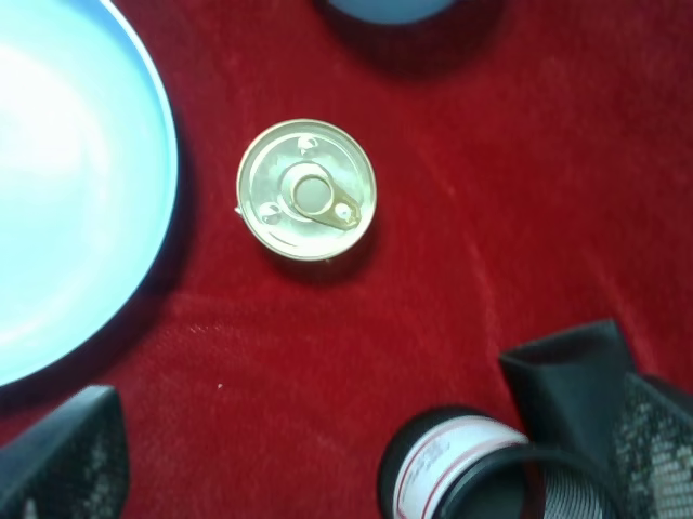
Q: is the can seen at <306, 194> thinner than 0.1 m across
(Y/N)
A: Y.
